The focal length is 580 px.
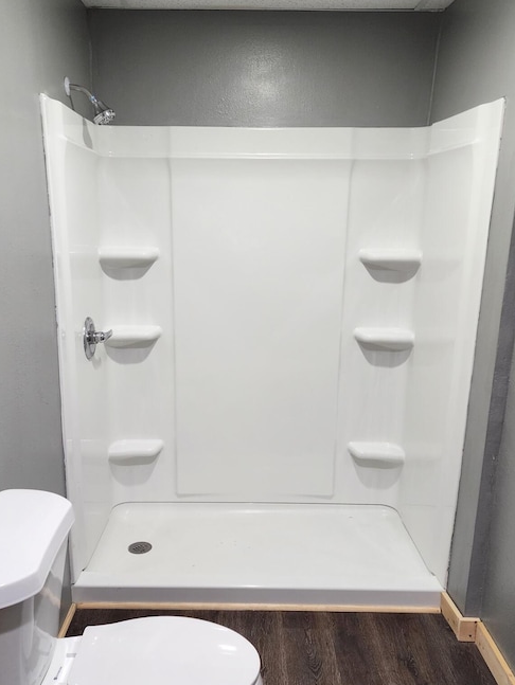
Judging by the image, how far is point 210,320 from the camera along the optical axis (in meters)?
2.53

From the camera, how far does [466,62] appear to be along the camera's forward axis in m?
2.05

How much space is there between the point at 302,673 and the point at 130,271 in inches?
66.2

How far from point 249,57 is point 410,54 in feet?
2.05

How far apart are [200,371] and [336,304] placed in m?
0.66

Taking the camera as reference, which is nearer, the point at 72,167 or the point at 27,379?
the point at 27,379

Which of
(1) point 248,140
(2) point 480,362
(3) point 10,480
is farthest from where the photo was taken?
(1) point 248,140

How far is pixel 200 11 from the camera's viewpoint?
2.29m

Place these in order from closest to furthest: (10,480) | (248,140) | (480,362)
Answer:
(10,480)
(480,362)
(248,140)

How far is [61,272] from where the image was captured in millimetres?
1857

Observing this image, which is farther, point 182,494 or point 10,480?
point 182,494

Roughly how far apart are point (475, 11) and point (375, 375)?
1.38 metres

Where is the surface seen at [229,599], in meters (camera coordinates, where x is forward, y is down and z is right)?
(2.07, 0.95, -0.10)

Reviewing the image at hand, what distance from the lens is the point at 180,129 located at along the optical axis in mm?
2366

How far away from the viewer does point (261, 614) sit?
205 centimetres

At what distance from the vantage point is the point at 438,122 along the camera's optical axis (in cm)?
228

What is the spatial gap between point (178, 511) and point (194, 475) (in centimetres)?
18

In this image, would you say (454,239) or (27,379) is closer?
(27,379)

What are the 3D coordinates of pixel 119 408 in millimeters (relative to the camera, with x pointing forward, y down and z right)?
(2579, 298, -626)

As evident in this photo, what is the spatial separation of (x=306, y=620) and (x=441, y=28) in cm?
228

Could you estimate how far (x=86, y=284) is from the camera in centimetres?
217

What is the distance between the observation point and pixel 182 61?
232cm

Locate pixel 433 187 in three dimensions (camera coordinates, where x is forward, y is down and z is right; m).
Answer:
(2.31, -0.60, 0.68)
